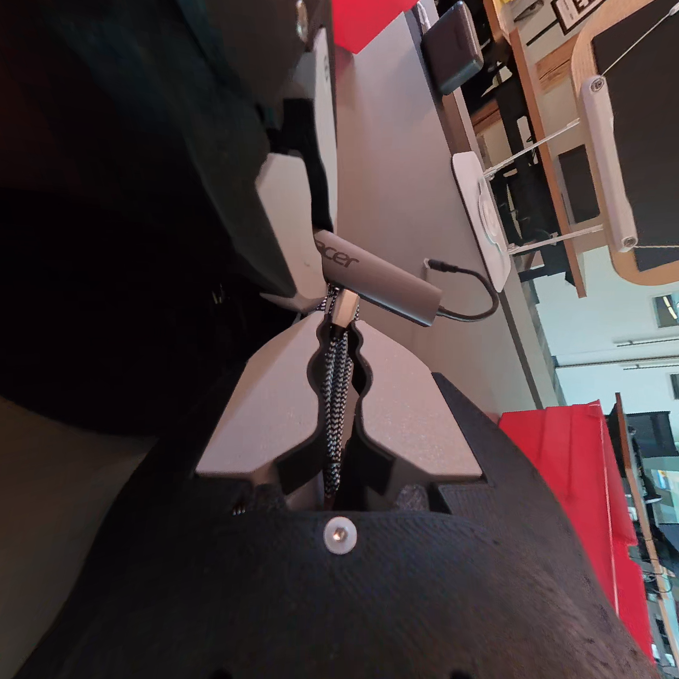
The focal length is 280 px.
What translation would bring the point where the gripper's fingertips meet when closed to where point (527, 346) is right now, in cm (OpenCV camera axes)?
(37.2, 2.3, 42.0)

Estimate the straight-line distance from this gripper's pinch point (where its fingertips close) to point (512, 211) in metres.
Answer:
1.796

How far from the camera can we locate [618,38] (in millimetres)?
318

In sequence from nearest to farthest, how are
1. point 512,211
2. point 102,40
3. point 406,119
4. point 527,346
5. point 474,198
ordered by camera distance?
point 102,40 < point 406,119 < point 474,198 < point 527,346 < point 512,211

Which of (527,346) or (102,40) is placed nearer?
(102,40)

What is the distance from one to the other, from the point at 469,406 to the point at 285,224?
0.073m

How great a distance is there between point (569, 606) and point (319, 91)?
0.432 ft

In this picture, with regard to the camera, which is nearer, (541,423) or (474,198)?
(541,423)

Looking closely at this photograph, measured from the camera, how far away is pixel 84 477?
0.307ft

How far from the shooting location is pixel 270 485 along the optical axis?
0.199 feet

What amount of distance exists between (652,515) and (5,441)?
10.286ft

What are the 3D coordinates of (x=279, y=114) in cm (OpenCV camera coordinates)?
(-1.4, -5.1, 6.4)

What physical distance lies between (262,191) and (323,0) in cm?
6.9

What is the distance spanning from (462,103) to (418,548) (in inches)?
27.37

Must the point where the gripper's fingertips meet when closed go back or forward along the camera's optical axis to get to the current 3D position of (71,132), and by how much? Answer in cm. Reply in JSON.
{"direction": "back", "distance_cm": 9.9}

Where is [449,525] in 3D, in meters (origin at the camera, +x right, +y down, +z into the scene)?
(0.020, 0.034, 0.051)

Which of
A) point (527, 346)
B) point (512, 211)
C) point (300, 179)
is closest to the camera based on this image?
point (300, 179)

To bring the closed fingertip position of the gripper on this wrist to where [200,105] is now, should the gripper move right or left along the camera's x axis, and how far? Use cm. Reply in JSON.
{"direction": "left", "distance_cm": 2.0}

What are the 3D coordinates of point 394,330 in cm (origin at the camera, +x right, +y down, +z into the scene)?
(4.6, -0.8, 24.0)

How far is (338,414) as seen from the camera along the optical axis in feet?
0.447

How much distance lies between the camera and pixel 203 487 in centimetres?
6.1

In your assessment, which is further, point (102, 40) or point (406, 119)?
point (406, 119)

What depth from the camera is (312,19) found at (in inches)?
2.62

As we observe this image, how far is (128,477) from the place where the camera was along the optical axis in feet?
0.333

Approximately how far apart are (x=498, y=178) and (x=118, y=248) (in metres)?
2.229

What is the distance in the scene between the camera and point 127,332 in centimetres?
9.4

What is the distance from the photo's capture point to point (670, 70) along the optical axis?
31.1cm
